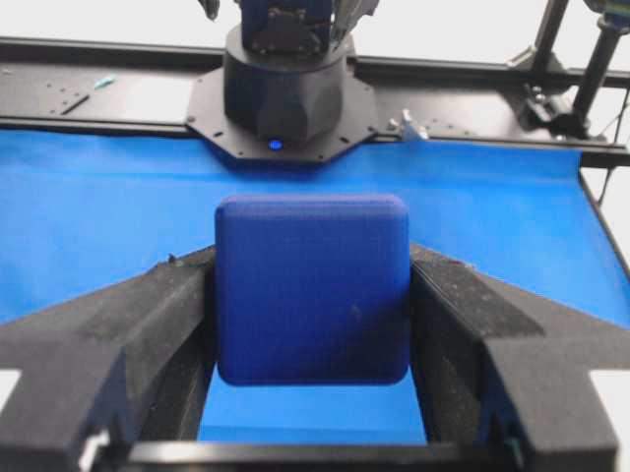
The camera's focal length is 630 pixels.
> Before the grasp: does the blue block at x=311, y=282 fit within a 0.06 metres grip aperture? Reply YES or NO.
YES
